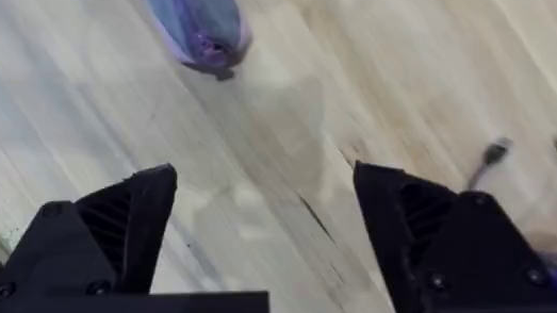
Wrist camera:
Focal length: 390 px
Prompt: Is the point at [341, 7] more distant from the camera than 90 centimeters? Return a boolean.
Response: false

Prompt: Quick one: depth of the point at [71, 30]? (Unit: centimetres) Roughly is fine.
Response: 37 centimeters

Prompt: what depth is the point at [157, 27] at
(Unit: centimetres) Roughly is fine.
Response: 38 centimeters

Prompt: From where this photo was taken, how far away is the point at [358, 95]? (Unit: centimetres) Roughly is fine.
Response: 40 centimeters

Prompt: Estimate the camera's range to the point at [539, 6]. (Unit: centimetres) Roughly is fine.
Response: 42 centimeters

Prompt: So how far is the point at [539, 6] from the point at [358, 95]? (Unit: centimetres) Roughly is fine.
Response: 22 centimeters

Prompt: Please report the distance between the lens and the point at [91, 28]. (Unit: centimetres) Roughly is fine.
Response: 37 centimeters

